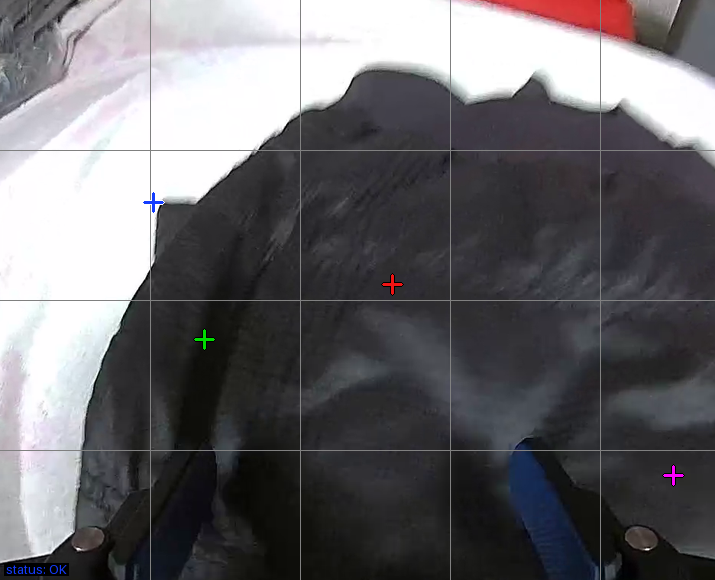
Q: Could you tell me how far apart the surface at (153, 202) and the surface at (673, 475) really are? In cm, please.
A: 28.1 centimetres
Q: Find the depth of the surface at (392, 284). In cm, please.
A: 15.4 centimetres
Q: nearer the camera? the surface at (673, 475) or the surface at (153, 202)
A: The surface at (673, 475)
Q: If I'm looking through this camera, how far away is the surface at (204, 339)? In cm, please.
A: 13.5 centimetres
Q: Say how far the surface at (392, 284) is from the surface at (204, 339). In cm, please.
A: 6.3 centimetres
